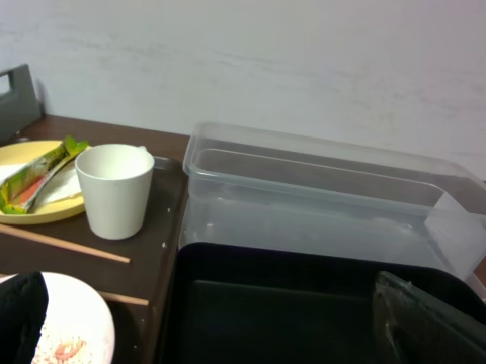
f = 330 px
[request] Where should a highlight box go to cover the cup, left or right?
[A] right
[B] left
[reply] B
[request] Of right or left, which half of the picture lacks the cup?
[A] right
[B] left
[reply] A
